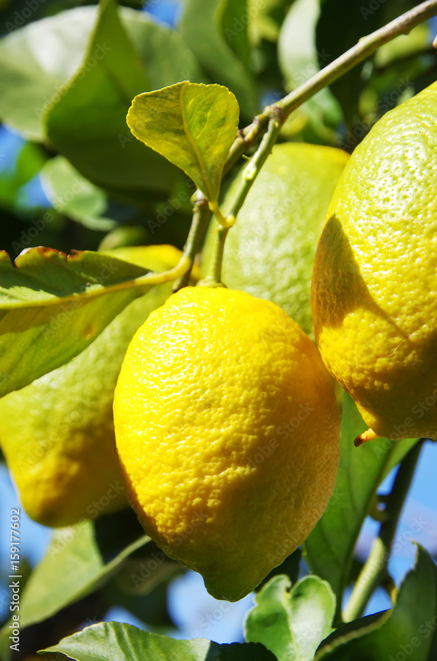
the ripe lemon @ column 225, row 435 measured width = 6.1 centimetres
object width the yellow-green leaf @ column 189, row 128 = 2.9 centimetres
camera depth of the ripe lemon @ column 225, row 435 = 25.9 centimetres
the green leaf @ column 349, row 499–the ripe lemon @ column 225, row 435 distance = 8.8 centimetres
